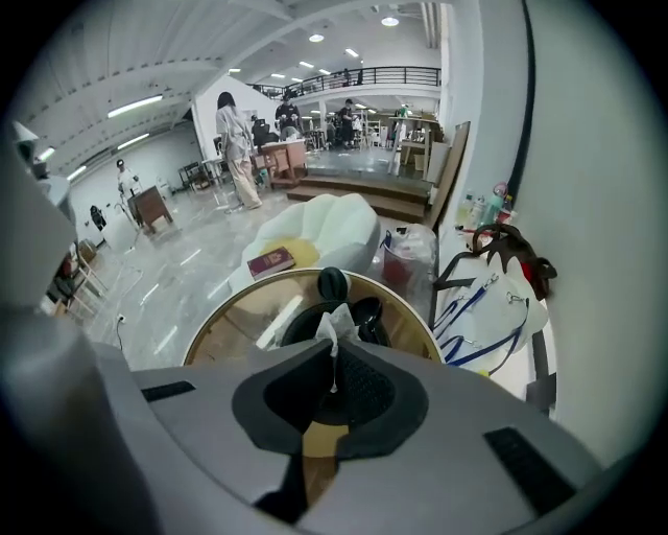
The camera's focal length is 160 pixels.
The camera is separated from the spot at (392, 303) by 38.2 centimeters.
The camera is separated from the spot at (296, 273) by 47.5 centimeters.
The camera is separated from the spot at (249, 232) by 154.8 centimeters.
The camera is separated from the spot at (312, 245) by 96.5 centimeters.
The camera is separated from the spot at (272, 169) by 243.9 centimeters.
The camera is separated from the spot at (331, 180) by 204.8 centimeters.
